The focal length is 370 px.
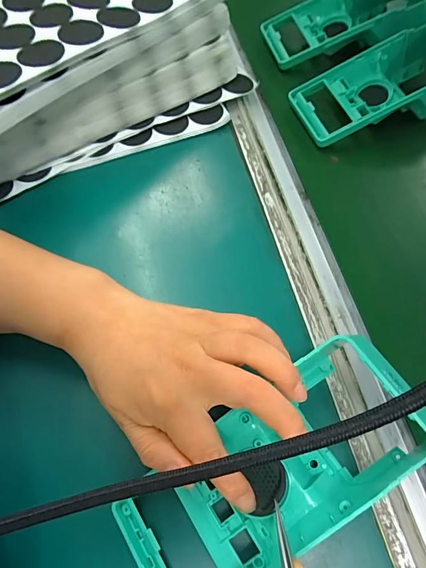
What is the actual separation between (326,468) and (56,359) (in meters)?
0.202

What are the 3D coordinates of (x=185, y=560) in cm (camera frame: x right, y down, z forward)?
(-1.6, 16.2, 20.3)

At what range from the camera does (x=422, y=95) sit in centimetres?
36.2

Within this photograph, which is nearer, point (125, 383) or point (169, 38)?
point (125, 383)

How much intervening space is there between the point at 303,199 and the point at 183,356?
0.217 metres

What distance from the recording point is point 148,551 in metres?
0.201

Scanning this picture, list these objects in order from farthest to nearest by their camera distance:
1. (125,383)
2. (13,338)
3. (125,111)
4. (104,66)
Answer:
(125,111), (104,66), (13,338), (125,383)

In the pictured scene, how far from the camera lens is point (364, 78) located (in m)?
0.402

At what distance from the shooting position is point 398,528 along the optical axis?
0.204 metres

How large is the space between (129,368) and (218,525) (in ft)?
0.329

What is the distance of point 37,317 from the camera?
8.97 inches

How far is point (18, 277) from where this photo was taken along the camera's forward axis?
0.233 m

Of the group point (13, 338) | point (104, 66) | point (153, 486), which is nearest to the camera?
point (153, 486)

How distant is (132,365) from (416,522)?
0.196 metres

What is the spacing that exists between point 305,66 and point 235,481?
445 mm

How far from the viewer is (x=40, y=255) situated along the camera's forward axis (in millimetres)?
252

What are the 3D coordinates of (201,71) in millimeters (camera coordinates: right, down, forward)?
(-9, -203, 392)

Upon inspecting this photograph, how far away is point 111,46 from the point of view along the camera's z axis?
326 mm

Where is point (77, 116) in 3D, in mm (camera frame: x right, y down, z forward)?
(-115, -140, 348)

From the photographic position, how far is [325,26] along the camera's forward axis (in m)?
0.464

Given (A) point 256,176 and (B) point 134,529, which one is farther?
(A) point 256,176

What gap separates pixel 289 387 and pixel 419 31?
16.08 inches

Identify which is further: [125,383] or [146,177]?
[146,177]
